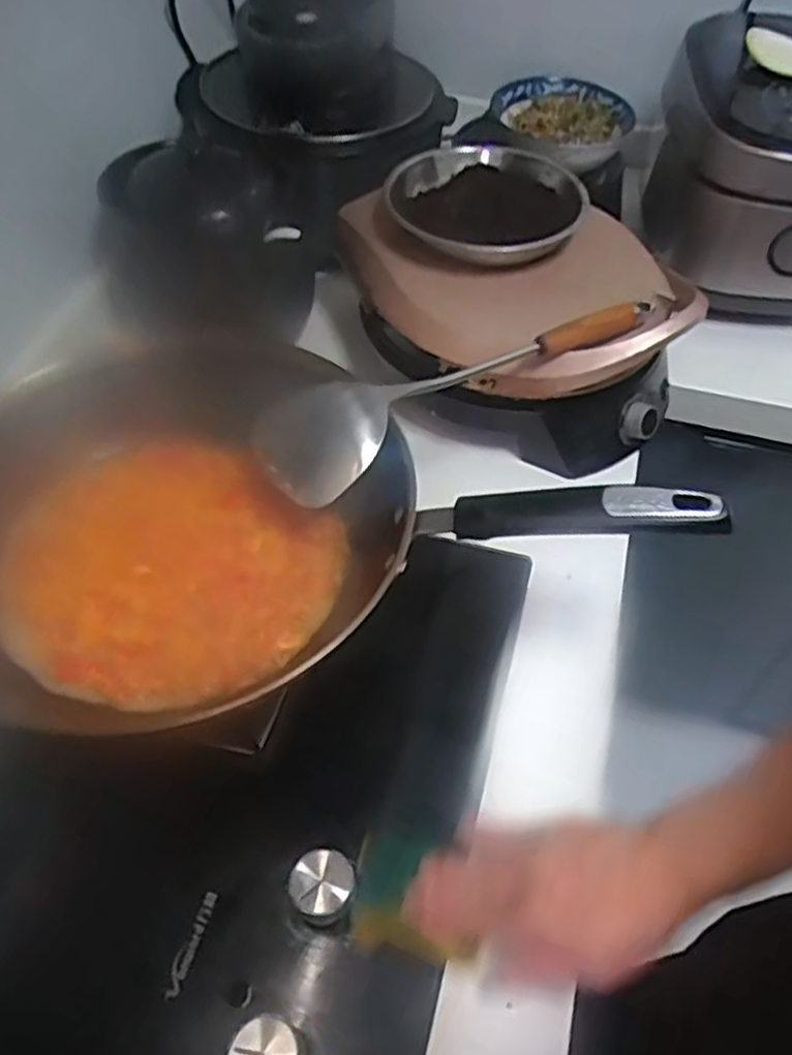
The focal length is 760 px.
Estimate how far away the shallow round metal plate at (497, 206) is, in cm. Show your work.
Edges: (385, 206), (588, 206)
True size ≈ 19.3 cm
Apparent size = 588 − 385 = 203 px
Depth = focal length × true size ÷ apparent size = 760 × 19.3 ÷ 203 = 72.3 cm
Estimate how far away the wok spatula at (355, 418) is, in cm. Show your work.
Edges: (293, 502), (646, 303)
True size ≈ 32.7 cm
Apparent size = √((646 − 293)² + (502 − 303)²) = 405 px
Depth = focal length × true size ÷ apparent size = 760 × 32.7 ÷ 405 = 61.4 cm
